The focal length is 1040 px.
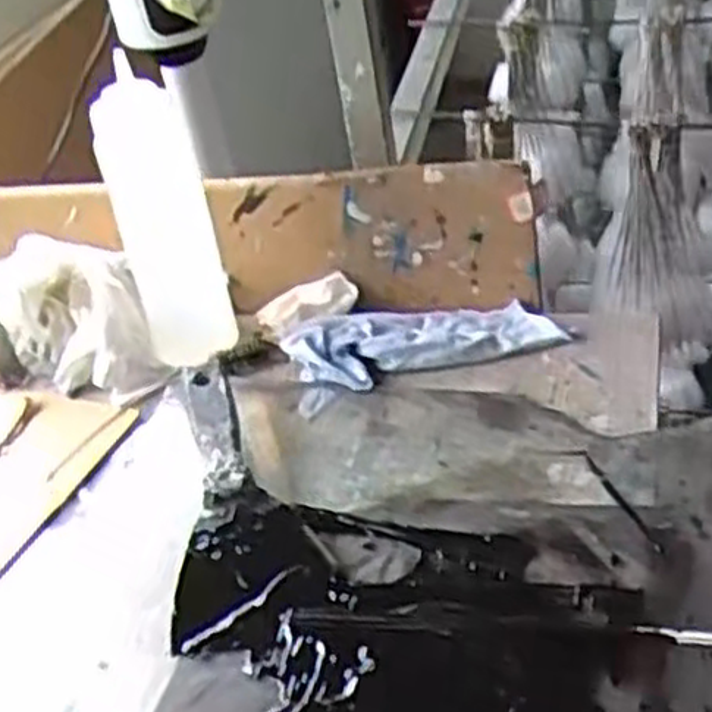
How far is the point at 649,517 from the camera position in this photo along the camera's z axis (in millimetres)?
574

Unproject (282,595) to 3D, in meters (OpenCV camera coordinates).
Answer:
(-0.039, 0.129, 0.566)

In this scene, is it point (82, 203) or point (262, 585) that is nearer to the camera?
point (262, 585)

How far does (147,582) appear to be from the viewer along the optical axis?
1.968ft

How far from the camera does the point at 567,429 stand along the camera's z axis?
643 millimetres

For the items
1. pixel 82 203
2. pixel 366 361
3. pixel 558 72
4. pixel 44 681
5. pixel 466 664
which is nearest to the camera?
pixel 466 664

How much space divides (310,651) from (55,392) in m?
0.32

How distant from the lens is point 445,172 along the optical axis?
72.6 cm

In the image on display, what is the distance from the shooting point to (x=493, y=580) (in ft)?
1.82

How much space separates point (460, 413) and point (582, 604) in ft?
0.58

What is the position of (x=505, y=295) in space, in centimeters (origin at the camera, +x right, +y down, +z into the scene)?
(11.0, -4.4, 76.1)

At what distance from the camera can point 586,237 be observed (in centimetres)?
181.4

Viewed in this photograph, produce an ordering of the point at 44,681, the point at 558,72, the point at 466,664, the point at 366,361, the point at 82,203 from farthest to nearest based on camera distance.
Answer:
the point at 558,72
the point at 82,203
the point at 366,361
the point at 44,681
the point at 466,664

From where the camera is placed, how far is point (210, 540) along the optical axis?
600mm

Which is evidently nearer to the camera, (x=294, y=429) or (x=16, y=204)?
(x=294, y=429)

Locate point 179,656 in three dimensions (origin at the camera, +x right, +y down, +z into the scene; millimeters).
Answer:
(-91, 156, 548)

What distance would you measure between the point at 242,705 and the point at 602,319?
14.47 inches

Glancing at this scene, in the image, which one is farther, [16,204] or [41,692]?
[16,204]

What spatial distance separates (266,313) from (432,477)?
228 millimetres

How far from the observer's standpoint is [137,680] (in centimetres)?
54.5

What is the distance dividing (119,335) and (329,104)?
27.9 cm

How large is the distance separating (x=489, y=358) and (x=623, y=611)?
0.761 ft

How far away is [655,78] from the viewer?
3.640 ft
